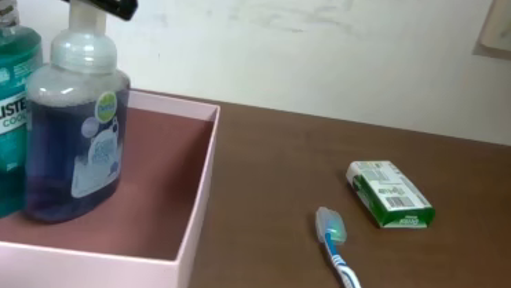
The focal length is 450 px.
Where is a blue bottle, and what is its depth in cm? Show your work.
Pixel: (79, 88)
Edges: (29, 109), (125, 111)
Span in the image = √((125 - 29)² + (111 - 109)²) = 96 px
Actual span ≈ 6.5 cm
Depth = focal length · actual span / span in the image = 450 · 6.5 / 96 = 30.5 cm
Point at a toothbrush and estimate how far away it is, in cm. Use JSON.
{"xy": [329, 223], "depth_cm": 39.3}
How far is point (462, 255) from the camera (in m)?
0.418
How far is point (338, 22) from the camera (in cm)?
58.1
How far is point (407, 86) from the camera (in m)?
0.633
